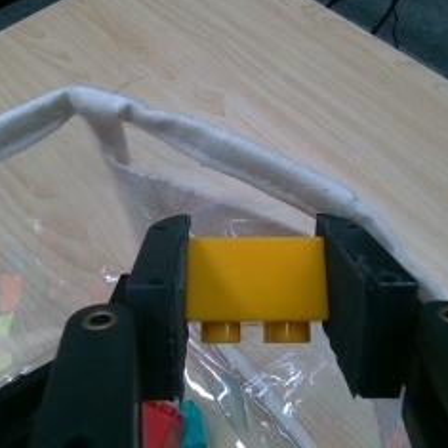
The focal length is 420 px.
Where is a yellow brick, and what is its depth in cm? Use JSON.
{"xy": [254, 277], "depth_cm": 9.4}
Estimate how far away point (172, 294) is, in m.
0.074
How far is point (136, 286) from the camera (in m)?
0.074
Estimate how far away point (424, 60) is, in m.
1.298
